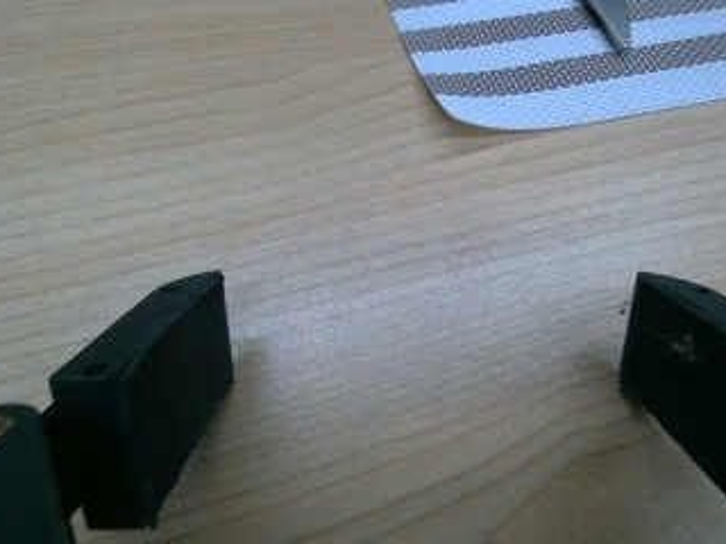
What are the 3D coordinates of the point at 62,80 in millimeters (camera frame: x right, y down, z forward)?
(-87, -56, 146)

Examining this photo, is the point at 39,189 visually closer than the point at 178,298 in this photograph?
No

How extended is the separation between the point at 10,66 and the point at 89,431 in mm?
137

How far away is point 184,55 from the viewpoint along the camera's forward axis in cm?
14.9

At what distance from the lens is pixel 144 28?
156 mm

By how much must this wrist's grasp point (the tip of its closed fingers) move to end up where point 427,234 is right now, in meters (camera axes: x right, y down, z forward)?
(0.002, -0.017, 0.005)

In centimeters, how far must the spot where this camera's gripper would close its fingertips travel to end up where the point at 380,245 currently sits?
1.7

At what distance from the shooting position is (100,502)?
0.066 metres

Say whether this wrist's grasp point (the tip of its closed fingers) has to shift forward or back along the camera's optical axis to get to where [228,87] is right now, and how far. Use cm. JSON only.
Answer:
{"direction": "forward", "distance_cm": 3.0}

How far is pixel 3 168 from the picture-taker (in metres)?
0.131

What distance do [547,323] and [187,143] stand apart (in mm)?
102

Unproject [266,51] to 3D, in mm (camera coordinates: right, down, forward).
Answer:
(-29, -67, 150)

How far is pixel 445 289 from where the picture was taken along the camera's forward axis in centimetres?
11.2

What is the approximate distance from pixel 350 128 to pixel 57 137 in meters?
0.079

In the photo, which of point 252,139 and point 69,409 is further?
point 252,139

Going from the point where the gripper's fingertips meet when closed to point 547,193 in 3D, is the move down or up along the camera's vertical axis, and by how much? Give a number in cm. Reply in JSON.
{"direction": "up", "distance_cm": 2.7}

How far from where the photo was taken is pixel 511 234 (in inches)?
4.64

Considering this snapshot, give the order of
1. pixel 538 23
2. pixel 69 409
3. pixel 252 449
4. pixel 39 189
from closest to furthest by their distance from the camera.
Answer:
pixel 69 409, pixel 252 449, pixel 39 189, pixel 538 23

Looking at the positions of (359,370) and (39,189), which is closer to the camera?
(359,370)

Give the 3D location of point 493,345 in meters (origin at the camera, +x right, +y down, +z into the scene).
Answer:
(0.028, 0.016, 0.105)

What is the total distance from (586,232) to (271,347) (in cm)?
7.9

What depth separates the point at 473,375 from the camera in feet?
0.335

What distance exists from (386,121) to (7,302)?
0.102 metres

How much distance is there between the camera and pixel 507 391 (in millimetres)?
100

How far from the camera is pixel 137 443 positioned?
6.4 centimetres

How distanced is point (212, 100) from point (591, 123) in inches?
4.17

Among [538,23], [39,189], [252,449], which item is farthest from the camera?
[538,23]
